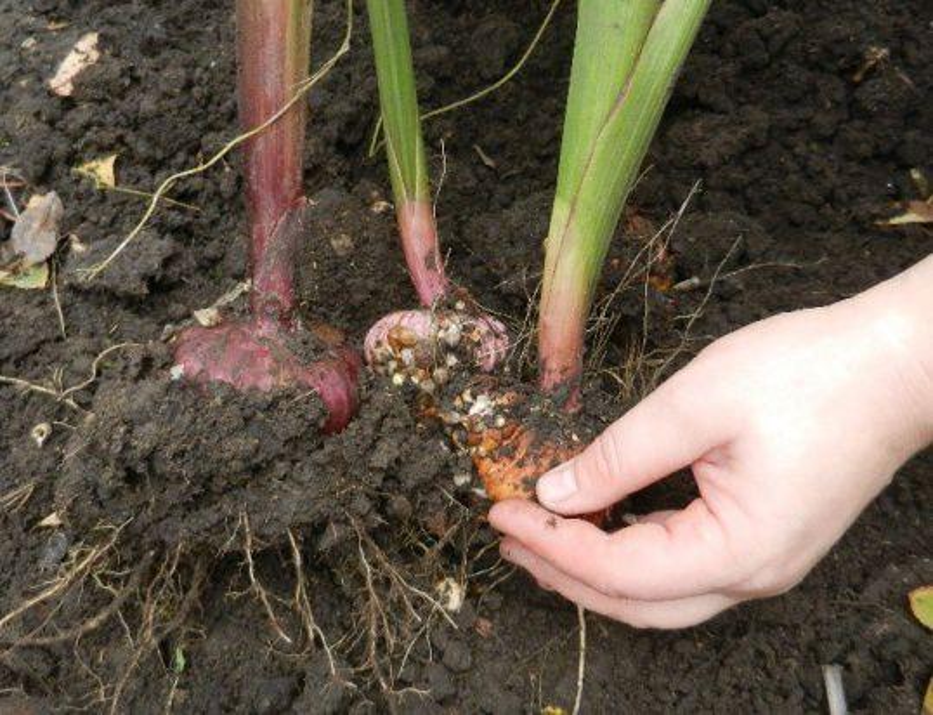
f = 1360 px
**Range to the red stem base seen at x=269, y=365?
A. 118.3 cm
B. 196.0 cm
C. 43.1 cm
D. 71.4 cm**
C

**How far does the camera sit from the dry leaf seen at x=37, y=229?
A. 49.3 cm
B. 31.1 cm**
A

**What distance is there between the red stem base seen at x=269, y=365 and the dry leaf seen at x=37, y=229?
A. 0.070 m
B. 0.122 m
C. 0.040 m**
B

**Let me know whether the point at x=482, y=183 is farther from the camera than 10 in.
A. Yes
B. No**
A

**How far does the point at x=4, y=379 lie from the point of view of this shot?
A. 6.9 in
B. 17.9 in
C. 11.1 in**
B

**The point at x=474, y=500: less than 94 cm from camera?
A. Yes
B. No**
A

